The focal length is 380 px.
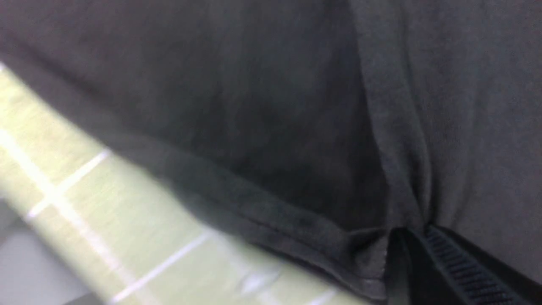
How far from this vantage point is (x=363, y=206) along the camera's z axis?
142mm

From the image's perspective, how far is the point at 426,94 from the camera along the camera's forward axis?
136 mm

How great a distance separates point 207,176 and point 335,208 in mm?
50

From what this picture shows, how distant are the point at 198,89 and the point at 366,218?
3.08 inches

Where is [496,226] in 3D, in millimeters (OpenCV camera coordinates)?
(77, 24, 137)

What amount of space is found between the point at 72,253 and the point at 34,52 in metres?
0.08

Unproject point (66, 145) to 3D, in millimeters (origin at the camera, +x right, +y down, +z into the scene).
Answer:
(-81, -5, 147)

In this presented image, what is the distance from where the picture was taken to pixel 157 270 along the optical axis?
0.15m

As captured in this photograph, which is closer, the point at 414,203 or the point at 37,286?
the point at 414,203

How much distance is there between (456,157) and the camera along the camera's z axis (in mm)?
136

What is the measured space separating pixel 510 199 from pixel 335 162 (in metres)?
0.06

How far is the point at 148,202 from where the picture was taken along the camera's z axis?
14.9 cm

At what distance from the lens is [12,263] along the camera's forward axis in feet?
0.53

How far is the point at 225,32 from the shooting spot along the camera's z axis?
0.14 meters

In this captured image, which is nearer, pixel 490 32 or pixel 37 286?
pixel 490 32

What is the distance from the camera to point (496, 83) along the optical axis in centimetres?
13.3

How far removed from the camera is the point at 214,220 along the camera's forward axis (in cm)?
14.7

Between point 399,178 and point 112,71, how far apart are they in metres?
0.11

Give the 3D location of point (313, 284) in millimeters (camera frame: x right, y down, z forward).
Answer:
(13, 49, 150)

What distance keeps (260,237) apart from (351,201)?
37 millimetres
